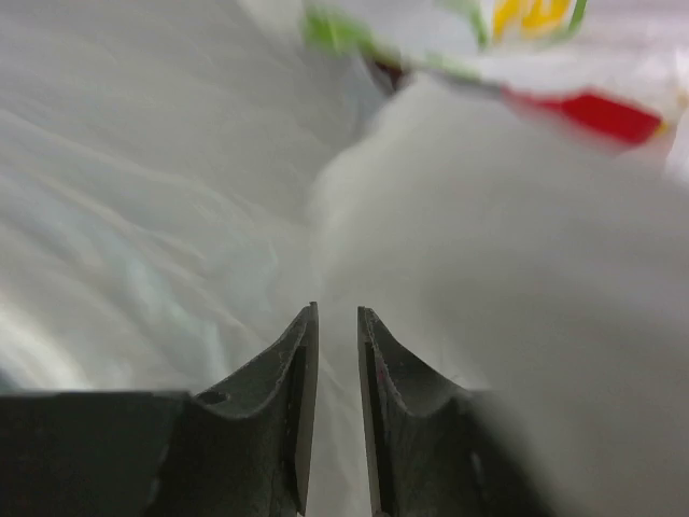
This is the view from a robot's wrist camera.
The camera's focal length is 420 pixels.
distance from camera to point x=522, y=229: 28.9 cm
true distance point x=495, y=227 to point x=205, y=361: 22.6 cm
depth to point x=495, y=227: 28.9 cm
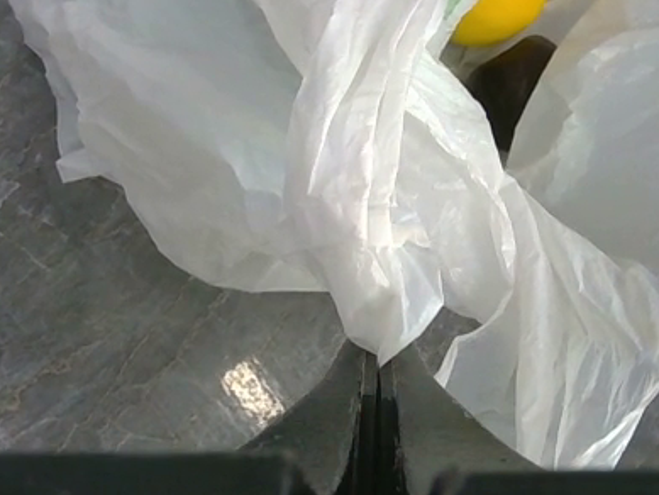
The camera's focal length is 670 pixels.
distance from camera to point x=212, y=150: 24.5 cm
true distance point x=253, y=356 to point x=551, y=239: 17.7 cm
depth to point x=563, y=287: 19.4 cm
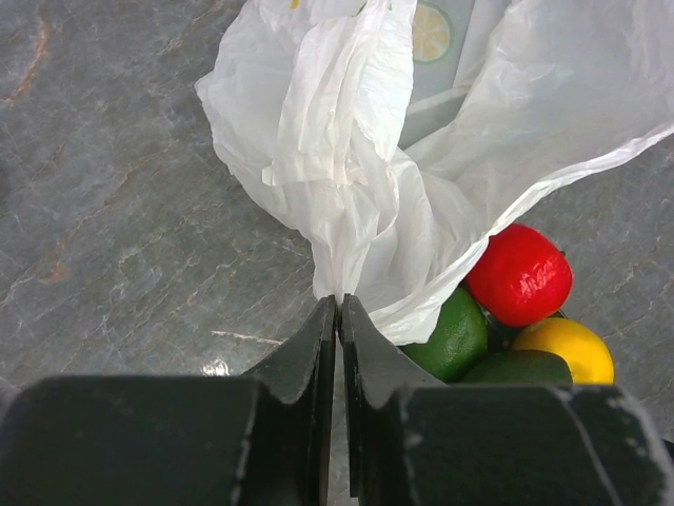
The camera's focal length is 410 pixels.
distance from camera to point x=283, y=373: 8.1 cm
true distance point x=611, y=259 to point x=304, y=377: 44.4 cm
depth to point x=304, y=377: 8.0 cm
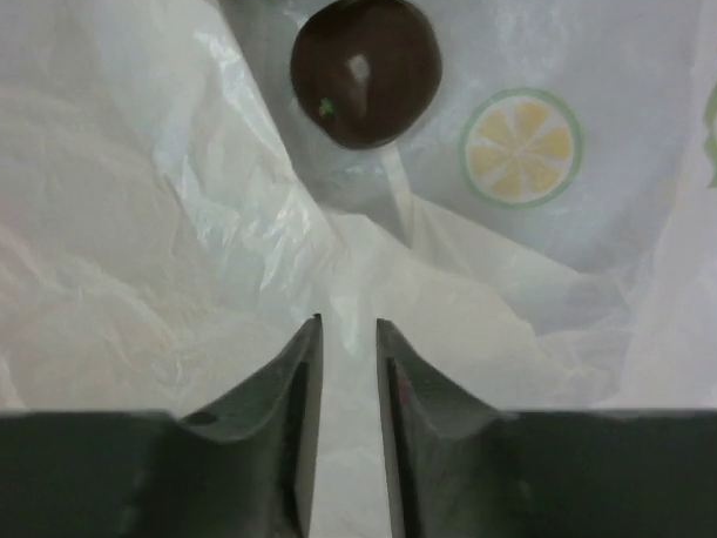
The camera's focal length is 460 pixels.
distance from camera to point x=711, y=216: 31.4 cm
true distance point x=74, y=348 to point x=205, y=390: 7.3 cm
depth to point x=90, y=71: 20.6 cm
